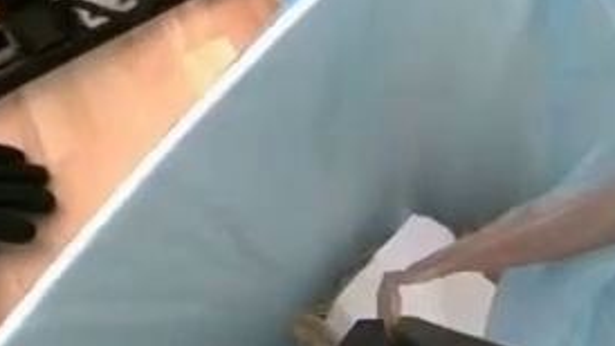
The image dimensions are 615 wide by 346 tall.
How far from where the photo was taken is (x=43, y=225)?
0.56m

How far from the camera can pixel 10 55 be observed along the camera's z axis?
2.105ft

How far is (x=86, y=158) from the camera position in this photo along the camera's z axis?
1.927 feet

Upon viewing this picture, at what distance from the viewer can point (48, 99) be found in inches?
24.77

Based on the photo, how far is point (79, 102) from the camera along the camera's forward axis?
2.037ft

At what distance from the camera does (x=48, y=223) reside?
55.9 centimetres
